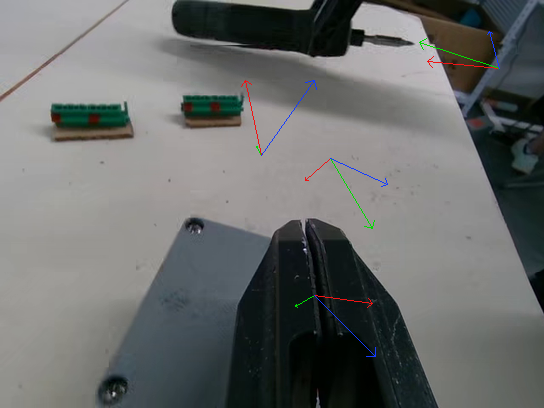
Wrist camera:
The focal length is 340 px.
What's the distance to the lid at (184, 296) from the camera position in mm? Approx. 113 millimetres.
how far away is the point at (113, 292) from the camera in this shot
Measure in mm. Approx. 164 millimetres.
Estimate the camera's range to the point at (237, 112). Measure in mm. Approx. 267 millimetres.
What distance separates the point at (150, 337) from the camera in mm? Approx. 103 millimetres.
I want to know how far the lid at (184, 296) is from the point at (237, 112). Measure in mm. Approx. 186 millimetres.
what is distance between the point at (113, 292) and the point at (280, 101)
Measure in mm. Approx. 216 millimetres.
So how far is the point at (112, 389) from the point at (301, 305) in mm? Approx. 68 millimetres.
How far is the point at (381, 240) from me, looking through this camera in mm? Approx. 219 millimetres.
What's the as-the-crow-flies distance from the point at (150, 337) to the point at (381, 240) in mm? Approx. 160 millimetres.
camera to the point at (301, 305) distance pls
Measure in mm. Approx. 61 millimetres.
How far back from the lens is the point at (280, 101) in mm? Approx. 307 millimetres.
